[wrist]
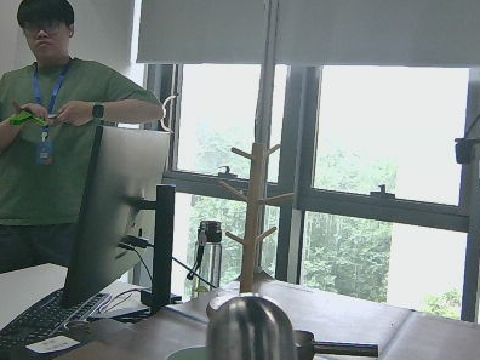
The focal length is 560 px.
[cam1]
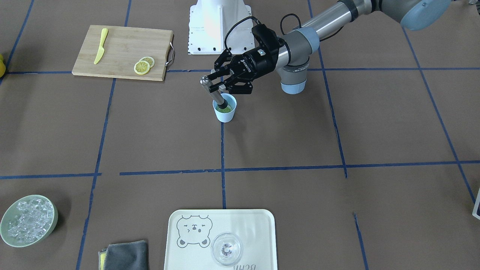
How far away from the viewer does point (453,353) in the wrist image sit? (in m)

1.044 metres

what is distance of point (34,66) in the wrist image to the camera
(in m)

1.990 metres

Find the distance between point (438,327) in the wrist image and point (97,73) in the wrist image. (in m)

1.405 metres

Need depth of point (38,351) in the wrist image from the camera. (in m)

0.946 metres

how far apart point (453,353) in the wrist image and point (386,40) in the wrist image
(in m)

1.610 metres

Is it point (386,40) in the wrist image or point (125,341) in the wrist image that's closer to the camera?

point (125,341) in the wrist image

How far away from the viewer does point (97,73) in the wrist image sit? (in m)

2.004 metres

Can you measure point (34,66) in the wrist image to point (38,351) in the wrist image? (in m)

1.317 metres

